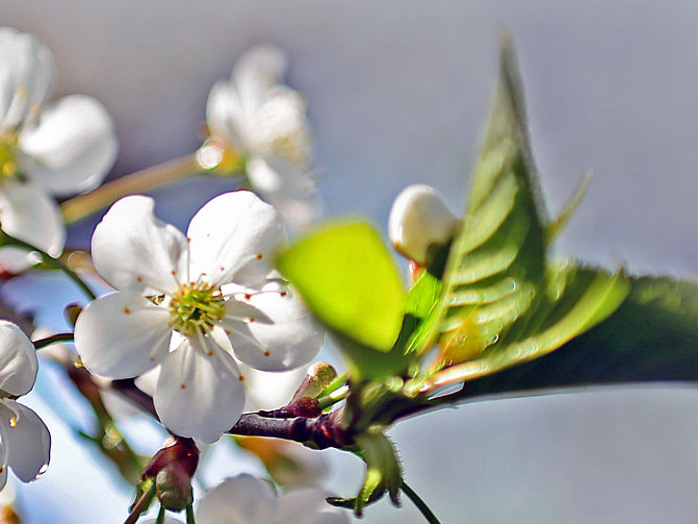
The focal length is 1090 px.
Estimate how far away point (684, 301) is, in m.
0.10
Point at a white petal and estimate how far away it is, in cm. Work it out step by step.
Pixel: (200, 391)
Edges: (198, 341), (201, 440)
Size in pixels = √((201 − 198)² + (440 − 341)²) = 99 px
True size ≈ 1.0 cm
Depth = focal length × true size / size in pixels = 1090 × 1.0 / 99 = 11.0 cm
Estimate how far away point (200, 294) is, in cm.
11.9
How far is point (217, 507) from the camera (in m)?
0.13
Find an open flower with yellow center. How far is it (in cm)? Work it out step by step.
Pixel: (195, 308)
Edges: (136, 196), (241, 414)
Size in pixels = √((241 − 136)² + (414 − 196)²) = 242 px
True size ≈ 2.6 cm
Depth = focal length × true size / size in pixels = 1090 × 2.6 / 242 = 11.7 cm
